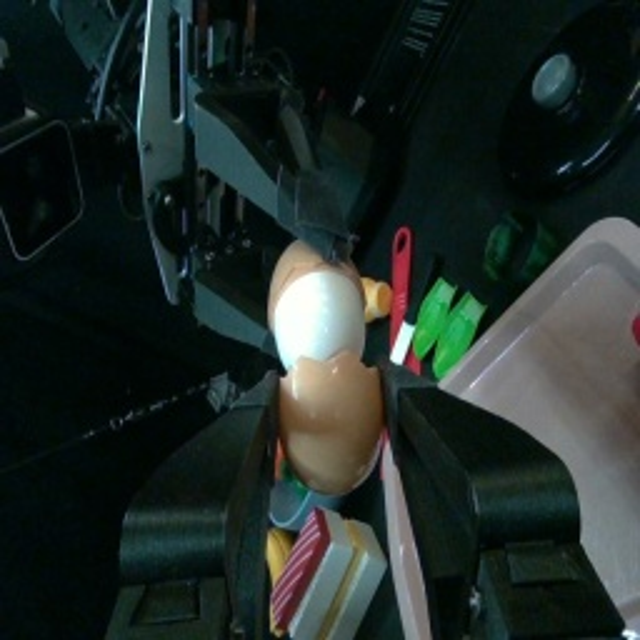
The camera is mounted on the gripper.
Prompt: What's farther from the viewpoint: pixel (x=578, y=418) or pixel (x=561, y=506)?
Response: Pixel (x=578, y=418).

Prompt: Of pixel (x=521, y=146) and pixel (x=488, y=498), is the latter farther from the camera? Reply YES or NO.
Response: NO.

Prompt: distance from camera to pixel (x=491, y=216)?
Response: 32.3 centimeters.

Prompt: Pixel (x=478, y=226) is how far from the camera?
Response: 33.3 centimeters.

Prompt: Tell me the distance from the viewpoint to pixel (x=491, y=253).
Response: 28.8 centimeters.

